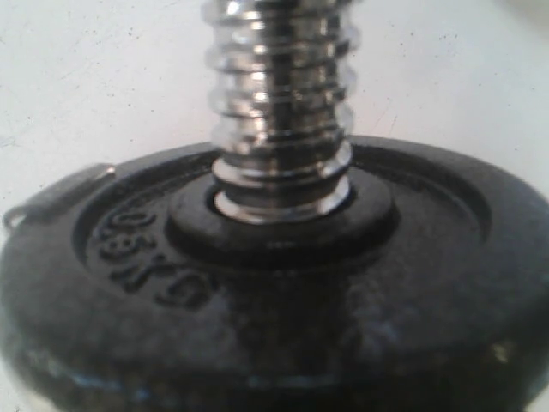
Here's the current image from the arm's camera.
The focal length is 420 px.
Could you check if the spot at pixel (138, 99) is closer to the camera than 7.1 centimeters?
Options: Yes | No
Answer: No
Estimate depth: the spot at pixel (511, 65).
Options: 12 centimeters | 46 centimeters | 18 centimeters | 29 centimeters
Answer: 18 centimeters
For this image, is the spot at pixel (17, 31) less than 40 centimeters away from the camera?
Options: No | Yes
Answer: Yes
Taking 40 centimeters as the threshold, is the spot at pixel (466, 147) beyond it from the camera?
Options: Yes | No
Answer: No
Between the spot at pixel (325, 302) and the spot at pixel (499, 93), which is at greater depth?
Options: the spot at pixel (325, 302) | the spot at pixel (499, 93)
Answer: the spot at pixel (499, 93)
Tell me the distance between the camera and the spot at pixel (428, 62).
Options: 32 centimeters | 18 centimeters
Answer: 18 centimeters
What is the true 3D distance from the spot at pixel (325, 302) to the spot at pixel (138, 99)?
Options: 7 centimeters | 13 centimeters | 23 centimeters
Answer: 13 centimeters
